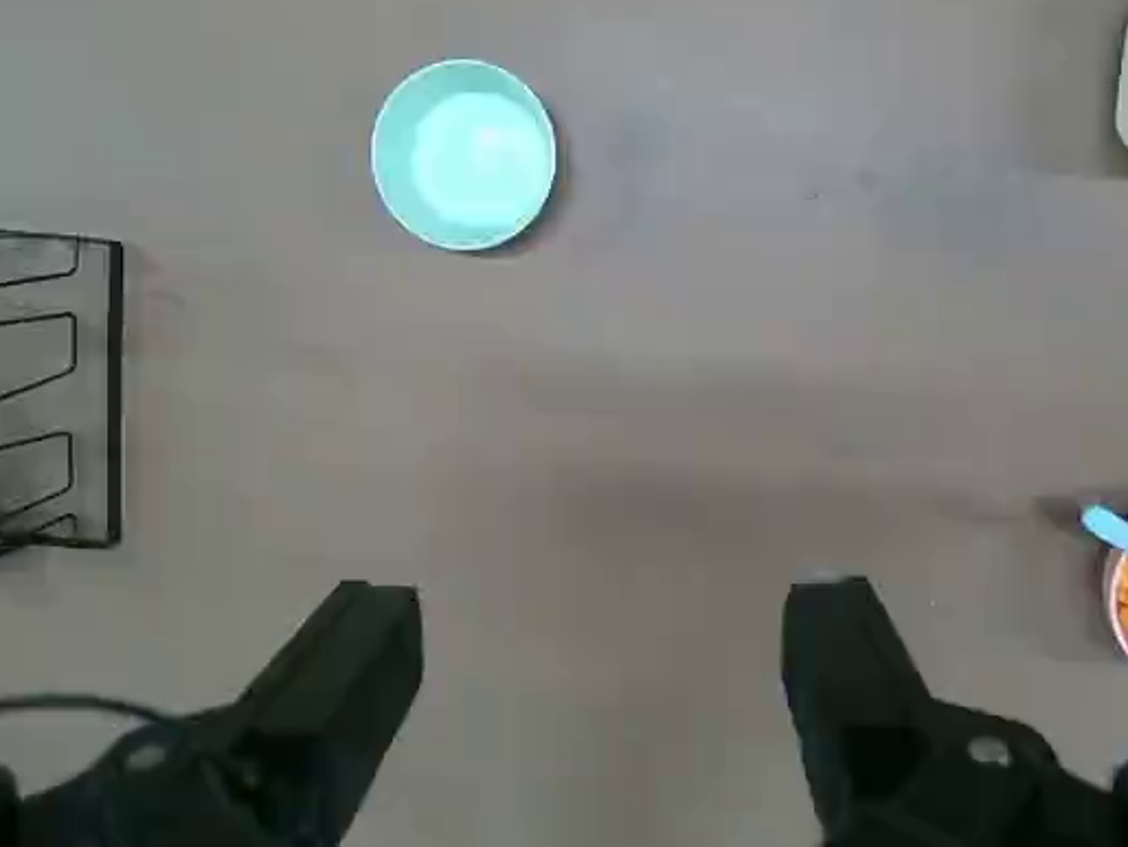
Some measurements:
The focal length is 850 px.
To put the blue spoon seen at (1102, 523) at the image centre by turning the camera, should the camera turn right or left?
right
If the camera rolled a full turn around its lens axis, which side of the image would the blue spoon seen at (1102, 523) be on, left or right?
right
